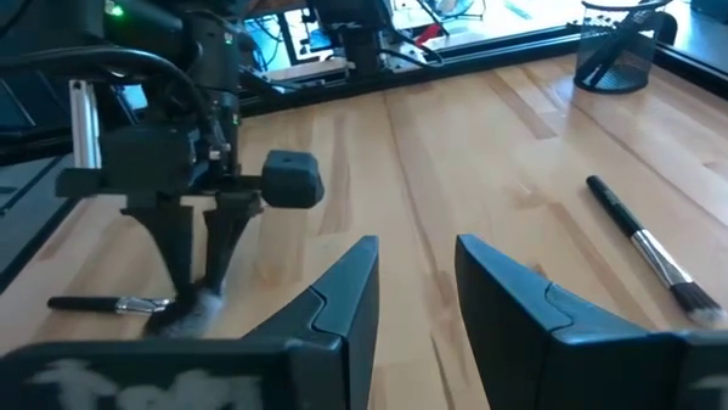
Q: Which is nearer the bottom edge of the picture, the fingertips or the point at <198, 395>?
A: the point at <198, 395>
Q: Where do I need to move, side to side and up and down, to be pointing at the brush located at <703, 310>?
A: 17.5 centimetres right, 9.2 centimetres down
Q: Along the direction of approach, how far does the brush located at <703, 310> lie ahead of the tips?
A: 9.4 centimetres
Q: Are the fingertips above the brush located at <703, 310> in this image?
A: yes
